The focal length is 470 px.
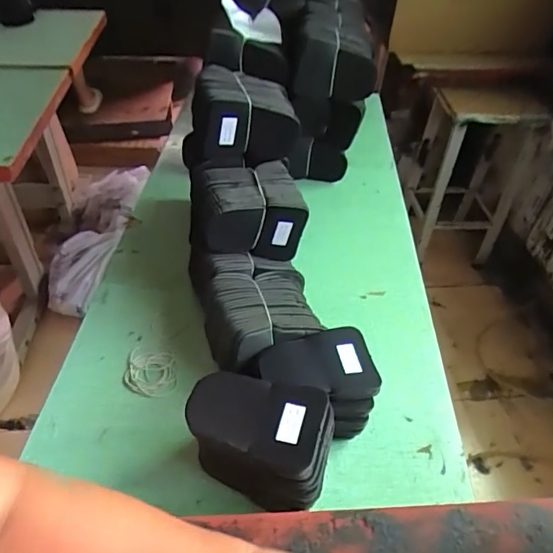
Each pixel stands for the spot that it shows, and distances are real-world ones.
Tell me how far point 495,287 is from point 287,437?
1.53 metres

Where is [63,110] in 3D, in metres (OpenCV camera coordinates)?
(-0.958, -0.745, 2.112)

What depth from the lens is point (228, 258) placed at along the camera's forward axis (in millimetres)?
661

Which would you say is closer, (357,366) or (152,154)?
(357,366)

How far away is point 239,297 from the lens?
61.3cm

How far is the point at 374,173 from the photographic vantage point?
100.3 centimetres

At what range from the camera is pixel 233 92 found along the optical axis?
2.131ft

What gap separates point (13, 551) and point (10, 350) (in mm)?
1153

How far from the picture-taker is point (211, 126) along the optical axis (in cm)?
65.1

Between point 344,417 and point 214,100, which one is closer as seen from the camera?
point 344,417

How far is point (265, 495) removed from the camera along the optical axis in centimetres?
50.3

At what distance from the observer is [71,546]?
32.7cm

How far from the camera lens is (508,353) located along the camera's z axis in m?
1.52

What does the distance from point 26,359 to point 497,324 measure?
159.2cm

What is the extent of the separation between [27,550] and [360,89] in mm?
803

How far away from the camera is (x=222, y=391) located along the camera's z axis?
495 millimetres

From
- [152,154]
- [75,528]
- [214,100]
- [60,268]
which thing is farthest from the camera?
[152,154]

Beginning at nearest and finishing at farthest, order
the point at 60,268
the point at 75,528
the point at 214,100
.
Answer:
the point at 75,528 < the point at 214,100 < the point at 60,268

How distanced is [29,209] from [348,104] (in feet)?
4.64

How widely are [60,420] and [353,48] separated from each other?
2.374 ft

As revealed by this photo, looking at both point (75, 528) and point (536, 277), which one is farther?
point (536, 277)

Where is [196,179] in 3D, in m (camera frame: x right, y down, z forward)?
(-0.117, -0.142, 0.688)

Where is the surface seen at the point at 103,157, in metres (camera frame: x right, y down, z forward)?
(-0.825, -0.570, 2.242)
